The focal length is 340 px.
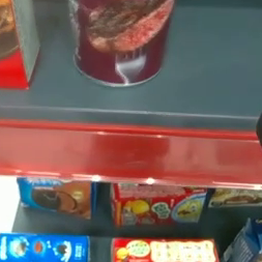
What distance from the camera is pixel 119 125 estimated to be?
0.21m

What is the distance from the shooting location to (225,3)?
0.992 ft

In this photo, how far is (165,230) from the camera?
55.3cm

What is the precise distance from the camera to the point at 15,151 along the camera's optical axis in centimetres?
20.7

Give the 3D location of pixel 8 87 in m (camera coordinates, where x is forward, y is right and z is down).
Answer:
(0.216, -0.080, -0.029)

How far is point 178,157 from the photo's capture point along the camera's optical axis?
0.21m

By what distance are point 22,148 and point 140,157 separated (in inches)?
2.90

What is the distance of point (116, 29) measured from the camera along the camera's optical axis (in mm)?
196

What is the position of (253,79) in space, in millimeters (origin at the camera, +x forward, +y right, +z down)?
(239, 82, -35)

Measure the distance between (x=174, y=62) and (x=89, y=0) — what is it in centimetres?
8.1

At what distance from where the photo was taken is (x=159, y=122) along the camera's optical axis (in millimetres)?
210

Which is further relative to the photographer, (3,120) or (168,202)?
(168,202)

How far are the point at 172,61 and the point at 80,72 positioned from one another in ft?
0.22

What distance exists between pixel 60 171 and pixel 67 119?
0.03 m

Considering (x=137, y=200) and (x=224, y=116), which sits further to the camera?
(x=137, y=200)

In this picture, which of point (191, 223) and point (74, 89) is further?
point (191, 223)

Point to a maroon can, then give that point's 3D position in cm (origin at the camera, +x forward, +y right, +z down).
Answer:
[123, 10], at (18.7, -0.4, -6.6)

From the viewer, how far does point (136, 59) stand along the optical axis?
0.694 ft
